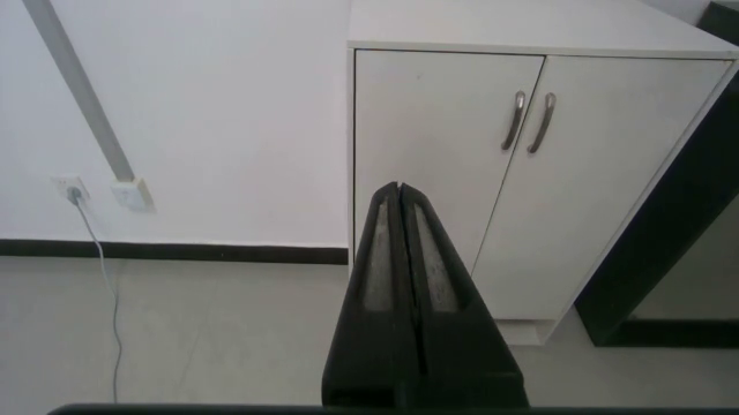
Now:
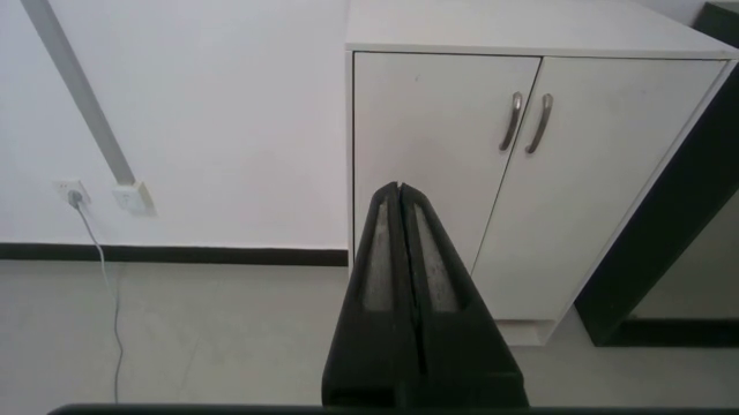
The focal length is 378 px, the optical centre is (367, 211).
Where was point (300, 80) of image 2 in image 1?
[301, 77]
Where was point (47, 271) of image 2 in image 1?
[46, 268]
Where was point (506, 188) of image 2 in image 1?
[507, 188]
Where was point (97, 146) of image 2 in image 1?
[96, 143]
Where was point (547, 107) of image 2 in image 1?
[550, 107]
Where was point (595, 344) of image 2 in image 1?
[594, 344]
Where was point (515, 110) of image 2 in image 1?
[518, 109]
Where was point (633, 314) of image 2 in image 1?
[633, 314]
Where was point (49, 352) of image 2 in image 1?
[47, 349]
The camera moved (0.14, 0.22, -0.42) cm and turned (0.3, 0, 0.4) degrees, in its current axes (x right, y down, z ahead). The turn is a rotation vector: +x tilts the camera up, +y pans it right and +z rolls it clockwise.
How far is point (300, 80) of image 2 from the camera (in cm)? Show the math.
Same point in image 1: (301, 77)
Lens distortion: small
With the camera's turn undone = (301, 77) rotated by (-0.3, 0, -0.4) degrees = (300, 80)
Shift in x = 300 - 300 = 0 px, too small to triangulate
Depth by eye ≈ 86.0 cm
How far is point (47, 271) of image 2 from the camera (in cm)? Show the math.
Same point in image 1: (46, 268)
Lens distortion: small
With the camera's turn undone = (46, 268) rotated by (-0.3, 0, -0.4) degrees = (46, 272)
Shift in x = 46 - 47 = -1 px, too small to triangulate
Depth by eye ≈ 122.6 cm
